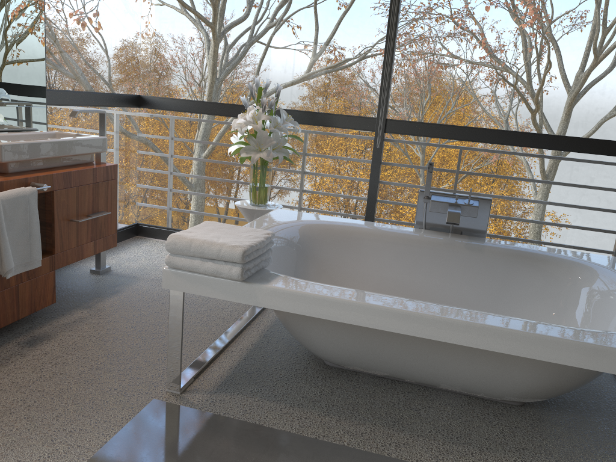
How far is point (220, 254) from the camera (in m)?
1.964
